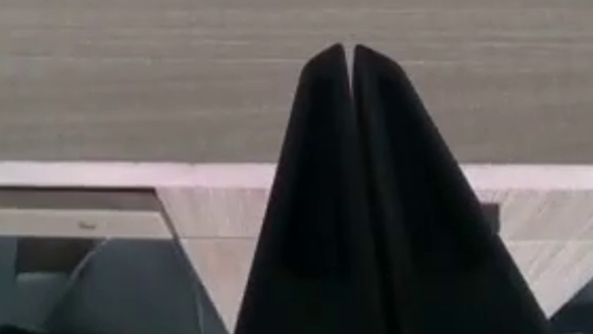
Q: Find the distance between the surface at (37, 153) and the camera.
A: 38.2 cm
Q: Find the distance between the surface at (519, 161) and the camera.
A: 38.5 cm
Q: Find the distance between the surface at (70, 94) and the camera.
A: 39.8 cm
